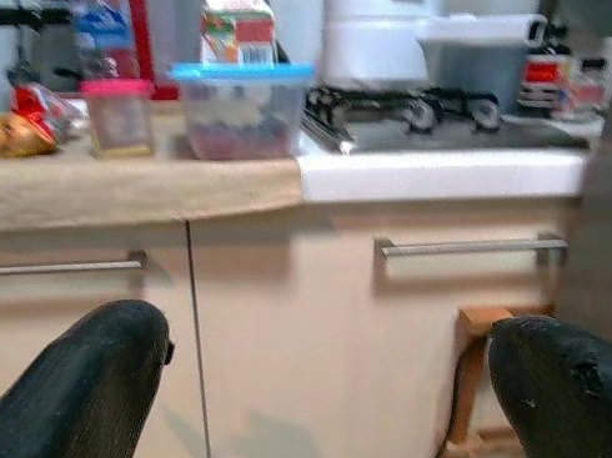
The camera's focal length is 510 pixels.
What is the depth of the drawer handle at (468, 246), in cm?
54.2
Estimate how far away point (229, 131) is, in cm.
43.4
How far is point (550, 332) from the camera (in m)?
0.084
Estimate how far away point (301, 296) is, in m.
0.515
